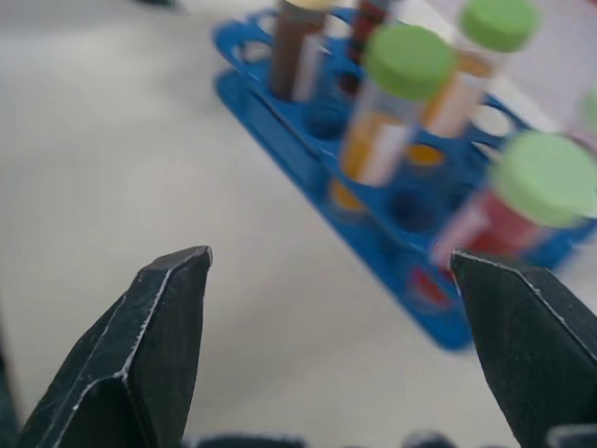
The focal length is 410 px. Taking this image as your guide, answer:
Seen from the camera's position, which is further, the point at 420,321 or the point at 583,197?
the point at 420,321

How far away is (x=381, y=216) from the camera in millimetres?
210

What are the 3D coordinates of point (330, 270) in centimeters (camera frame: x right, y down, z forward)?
(1.8, 2.7, 23.8)

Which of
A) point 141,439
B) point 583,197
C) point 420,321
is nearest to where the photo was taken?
point 141,439

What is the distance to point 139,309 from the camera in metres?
0.07

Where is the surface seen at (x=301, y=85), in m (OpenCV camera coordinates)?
(0.002, -0.079, 0.232)

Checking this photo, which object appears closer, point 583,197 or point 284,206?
point 583,197

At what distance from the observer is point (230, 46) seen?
258 millimetres

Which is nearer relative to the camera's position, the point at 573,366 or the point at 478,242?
the point at 573,366

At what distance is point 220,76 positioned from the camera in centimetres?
29.2

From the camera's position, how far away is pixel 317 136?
0.767 ft

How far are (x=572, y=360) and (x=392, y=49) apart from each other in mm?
137

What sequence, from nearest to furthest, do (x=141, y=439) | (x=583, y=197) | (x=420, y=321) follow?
(x=141, y=439), (x=583, y=197), (x=420, y=321)

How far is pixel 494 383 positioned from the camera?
0.273 ft

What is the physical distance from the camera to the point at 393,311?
230 millimetres

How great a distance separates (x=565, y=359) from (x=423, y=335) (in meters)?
0.17

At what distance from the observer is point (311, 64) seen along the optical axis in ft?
0.73

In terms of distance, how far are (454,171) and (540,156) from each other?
0.09 meters

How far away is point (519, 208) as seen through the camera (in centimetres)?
14.3

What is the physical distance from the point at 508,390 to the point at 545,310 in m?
0.02

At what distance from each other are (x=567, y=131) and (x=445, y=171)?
6.3cm

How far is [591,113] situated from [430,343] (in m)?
0.13

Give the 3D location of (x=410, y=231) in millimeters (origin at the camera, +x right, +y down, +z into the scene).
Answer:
(57, 4, 208)
